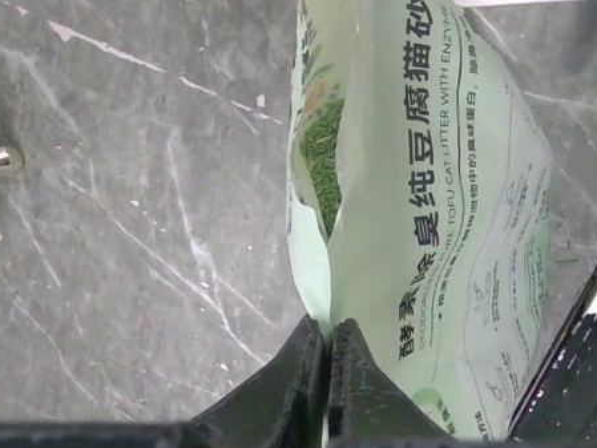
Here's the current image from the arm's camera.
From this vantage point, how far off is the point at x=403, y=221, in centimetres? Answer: around 16.2 cm
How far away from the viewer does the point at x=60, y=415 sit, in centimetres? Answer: around 51.0 cm
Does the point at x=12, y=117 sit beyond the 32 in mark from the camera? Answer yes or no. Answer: no
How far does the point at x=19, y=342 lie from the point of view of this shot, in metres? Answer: around 0.512 m
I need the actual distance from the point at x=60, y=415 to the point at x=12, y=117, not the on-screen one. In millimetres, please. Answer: around 252 mm
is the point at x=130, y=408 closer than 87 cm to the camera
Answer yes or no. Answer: yes
